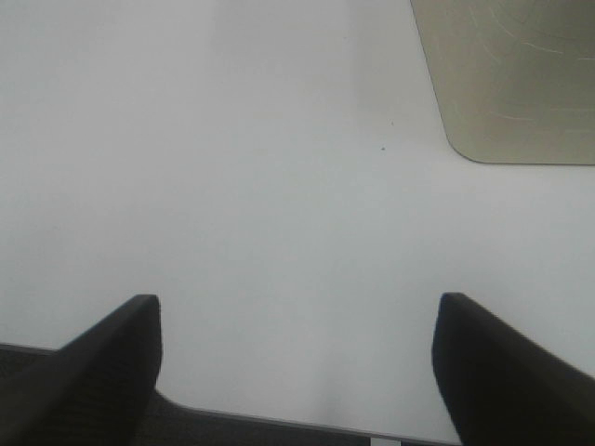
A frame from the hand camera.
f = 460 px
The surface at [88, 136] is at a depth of 0.427 meters.
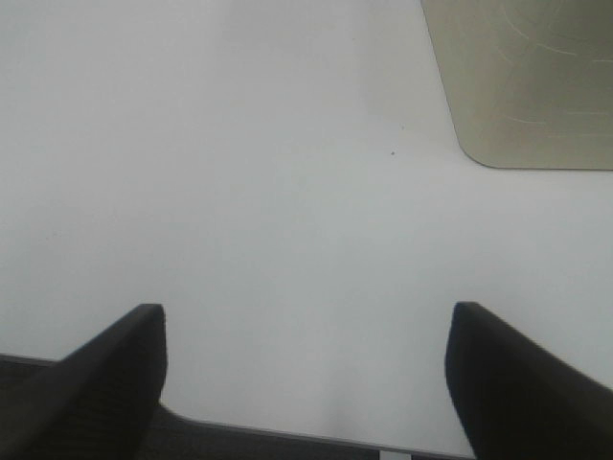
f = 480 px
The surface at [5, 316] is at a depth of 0.340 meters.
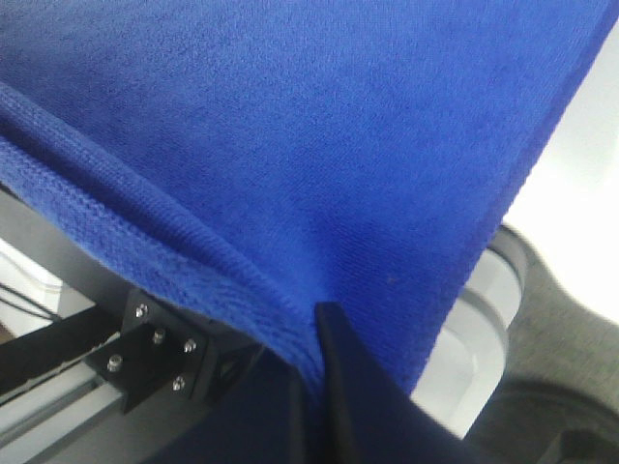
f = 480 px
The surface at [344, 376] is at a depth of 0.084 meters.
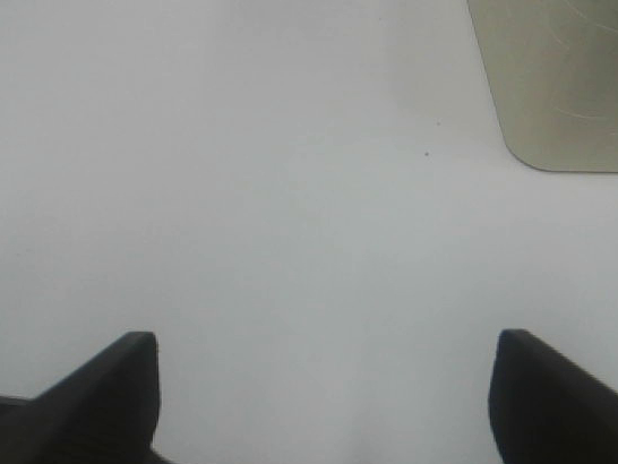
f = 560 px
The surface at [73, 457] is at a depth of 0.083 meters.
